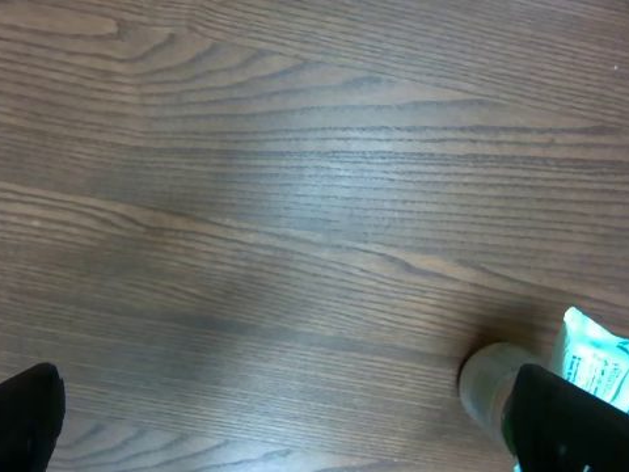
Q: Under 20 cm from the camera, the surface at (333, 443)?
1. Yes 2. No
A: 2
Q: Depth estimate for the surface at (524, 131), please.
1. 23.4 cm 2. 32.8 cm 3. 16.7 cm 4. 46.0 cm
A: 2
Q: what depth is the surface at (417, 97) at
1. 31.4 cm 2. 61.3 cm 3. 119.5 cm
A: 1
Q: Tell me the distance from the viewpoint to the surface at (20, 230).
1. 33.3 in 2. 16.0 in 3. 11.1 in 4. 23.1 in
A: 3
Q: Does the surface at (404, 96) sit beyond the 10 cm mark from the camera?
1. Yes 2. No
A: 1
